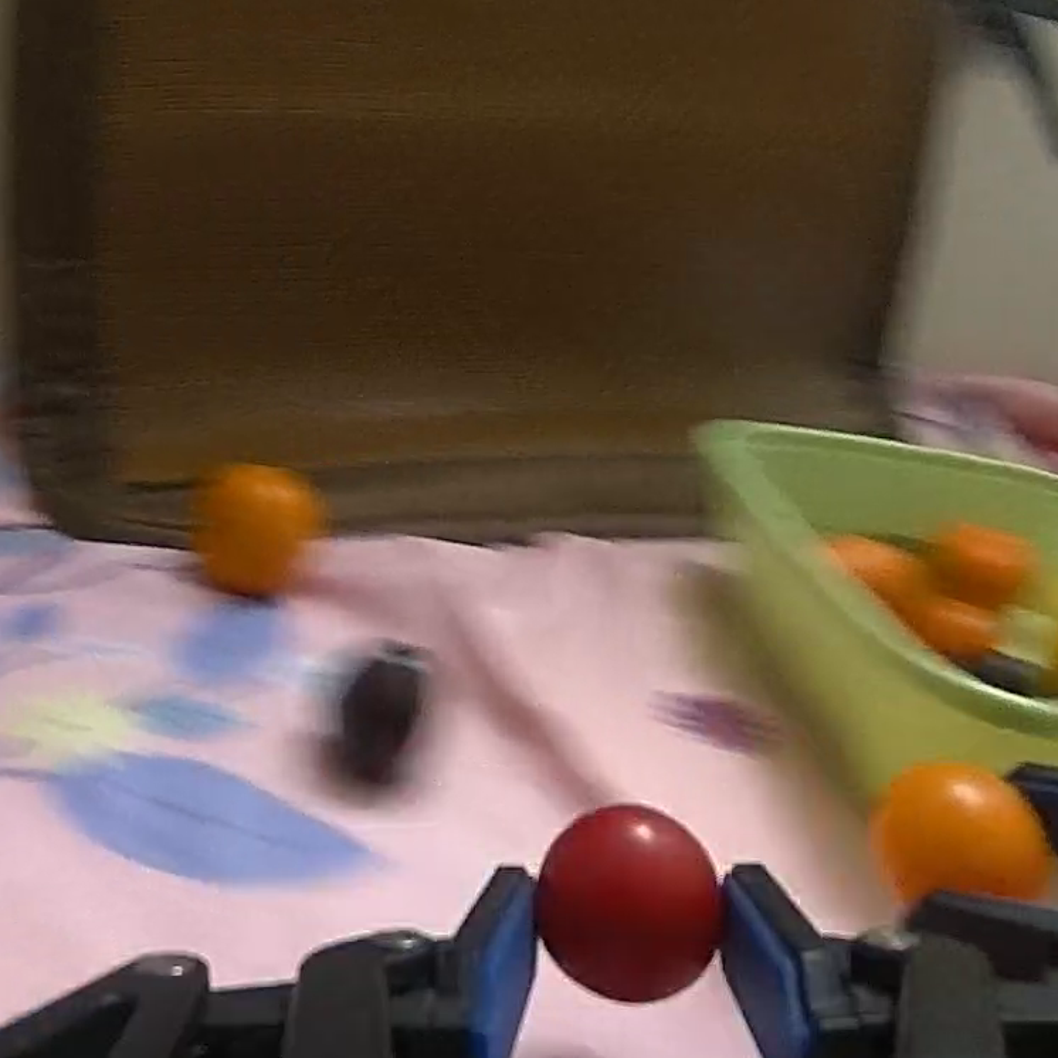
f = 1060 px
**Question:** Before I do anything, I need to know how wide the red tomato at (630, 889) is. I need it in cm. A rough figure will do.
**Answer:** 3 centimetres

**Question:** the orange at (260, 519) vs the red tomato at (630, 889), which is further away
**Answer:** The orange

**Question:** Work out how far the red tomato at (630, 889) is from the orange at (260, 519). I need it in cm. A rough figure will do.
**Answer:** 18 centimetres

